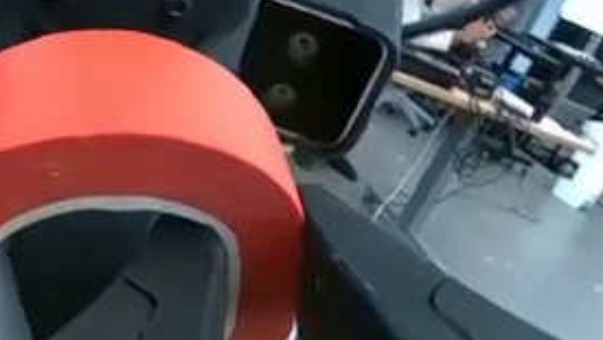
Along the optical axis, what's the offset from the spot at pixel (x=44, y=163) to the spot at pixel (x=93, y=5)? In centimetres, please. 5.7 cm.
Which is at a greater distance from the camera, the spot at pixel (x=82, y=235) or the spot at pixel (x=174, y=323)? The spot at pixel (x=82, y=235).
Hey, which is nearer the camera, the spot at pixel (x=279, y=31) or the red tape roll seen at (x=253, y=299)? The red tape roll seen at (x=253, y=299).
